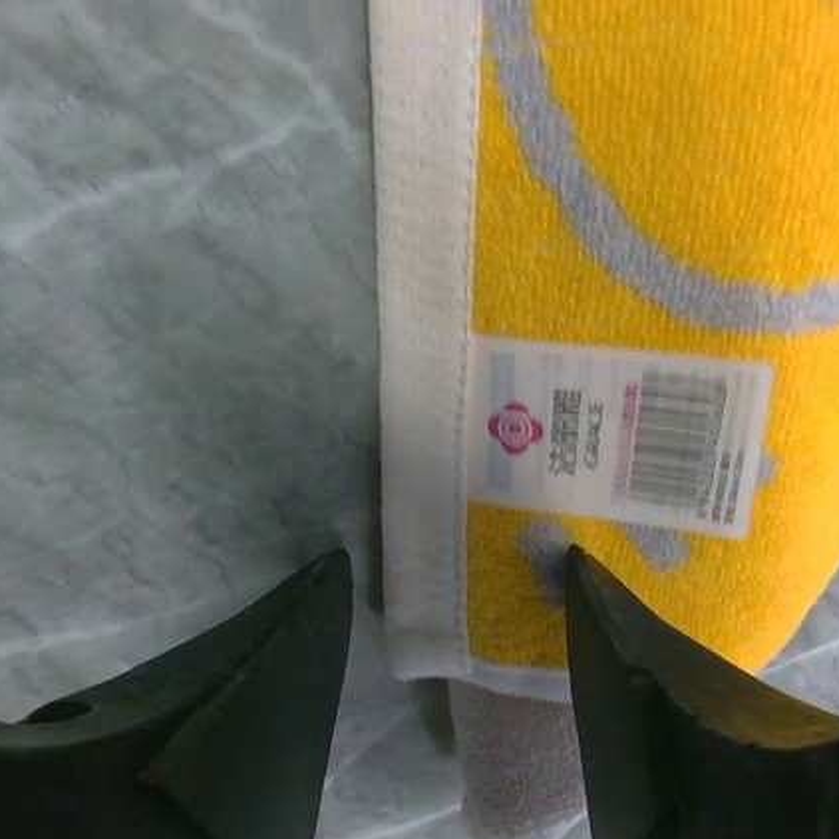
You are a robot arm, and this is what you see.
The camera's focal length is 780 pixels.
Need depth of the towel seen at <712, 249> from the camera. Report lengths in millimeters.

The depth is 116mm.

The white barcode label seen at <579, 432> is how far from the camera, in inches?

It's 5.1in away.

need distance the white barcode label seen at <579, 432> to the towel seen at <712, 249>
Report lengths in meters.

Around 0.035m.

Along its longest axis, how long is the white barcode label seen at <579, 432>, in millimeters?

I make the white barcode label seen at <579, 432> about 49mm.

